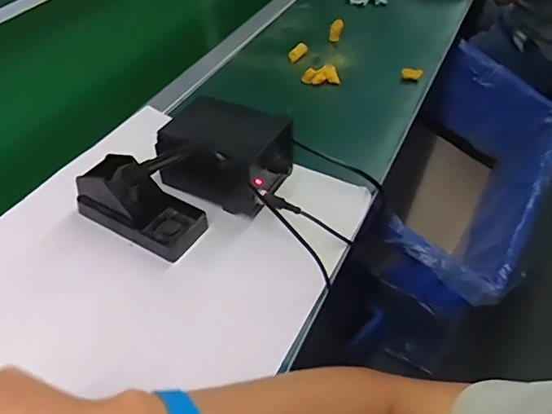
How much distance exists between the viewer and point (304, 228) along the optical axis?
0.60 m

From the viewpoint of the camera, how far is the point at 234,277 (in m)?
0.66

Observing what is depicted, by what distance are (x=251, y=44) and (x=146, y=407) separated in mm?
724

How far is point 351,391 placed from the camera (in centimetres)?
38.7

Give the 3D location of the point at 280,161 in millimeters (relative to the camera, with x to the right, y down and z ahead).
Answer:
(6, -59, 651)

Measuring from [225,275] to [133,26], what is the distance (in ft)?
4.54

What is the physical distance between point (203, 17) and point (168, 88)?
0.69 meters

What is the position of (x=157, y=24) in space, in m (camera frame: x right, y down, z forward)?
(-0.417, -0.641, 1.746)

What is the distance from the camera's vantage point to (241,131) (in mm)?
600

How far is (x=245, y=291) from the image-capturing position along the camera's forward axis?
657 mm

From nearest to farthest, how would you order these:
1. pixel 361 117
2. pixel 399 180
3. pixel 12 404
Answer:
1. pixel 12 404
2. pixel 361 117
3. pixel 399 180

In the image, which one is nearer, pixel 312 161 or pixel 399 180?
pixel 312 161

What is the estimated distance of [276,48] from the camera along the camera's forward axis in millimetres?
896

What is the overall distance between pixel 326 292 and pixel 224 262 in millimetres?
164

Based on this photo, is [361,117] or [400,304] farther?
[400,304]

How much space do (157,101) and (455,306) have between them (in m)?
0.77

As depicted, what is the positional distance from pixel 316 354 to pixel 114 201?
722mm

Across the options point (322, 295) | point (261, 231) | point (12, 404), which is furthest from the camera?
point (261, 231)

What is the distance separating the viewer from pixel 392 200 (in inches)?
59.37

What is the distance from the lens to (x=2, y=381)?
29.5 centimetres

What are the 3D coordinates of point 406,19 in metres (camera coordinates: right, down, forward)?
(0.281, -0.402, 1.066)

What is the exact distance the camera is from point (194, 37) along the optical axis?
177.7 cm

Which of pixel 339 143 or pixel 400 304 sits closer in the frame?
pixel 339 143
